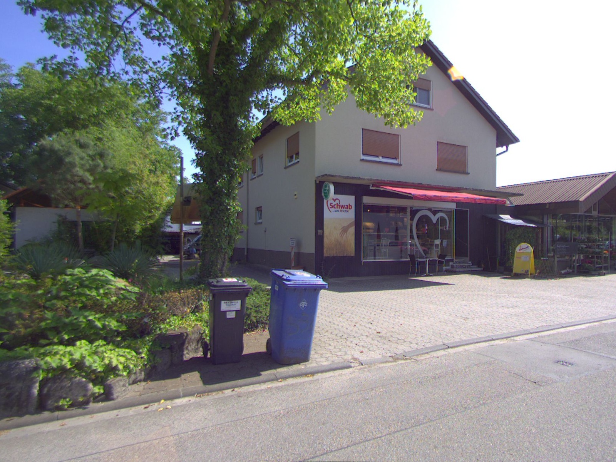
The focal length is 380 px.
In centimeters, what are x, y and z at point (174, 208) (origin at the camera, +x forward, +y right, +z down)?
(851, -291, -46)

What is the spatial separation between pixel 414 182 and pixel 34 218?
17.9 m

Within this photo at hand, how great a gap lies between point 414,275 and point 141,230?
12.8m

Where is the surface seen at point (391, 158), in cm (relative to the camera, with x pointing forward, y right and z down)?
(1574, 353, -293)

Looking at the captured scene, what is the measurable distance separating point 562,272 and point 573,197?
10.7 feet

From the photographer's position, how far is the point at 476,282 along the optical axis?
12522mm

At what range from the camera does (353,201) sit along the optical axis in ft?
48.6

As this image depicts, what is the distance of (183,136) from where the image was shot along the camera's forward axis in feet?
25.2

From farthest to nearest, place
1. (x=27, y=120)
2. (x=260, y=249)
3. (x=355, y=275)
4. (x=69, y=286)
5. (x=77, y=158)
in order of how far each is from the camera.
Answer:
1. (x=27, y=120)
2. (x=260, y=249)
3. (x=77, y=158)
4. (x=355, y=275)
5. (x=69, y=286)

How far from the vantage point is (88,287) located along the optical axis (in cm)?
491

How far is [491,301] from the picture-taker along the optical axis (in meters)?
9.36

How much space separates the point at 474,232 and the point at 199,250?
14299 mm

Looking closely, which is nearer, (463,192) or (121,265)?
(121,265)

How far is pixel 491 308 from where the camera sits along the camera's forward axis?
27.0 feet

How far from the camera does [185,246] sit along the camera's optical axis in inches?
1617

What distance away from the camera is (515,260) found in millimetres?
15299

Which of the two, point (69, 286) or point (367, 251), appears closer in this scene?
point (69, 286)

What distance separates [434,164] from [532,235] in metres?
6.02

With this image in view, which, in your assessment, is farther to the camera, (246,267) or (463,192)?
(246,267)

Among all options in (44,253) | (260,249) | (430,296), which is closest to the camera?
(44,253)

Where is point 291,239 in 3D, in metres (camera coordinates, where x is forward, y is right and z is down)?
(15.21, -0.64, 0.33)

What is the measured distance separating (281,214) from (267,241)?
222 cm

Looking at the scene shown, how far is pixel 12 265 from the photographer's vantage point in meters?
5.69
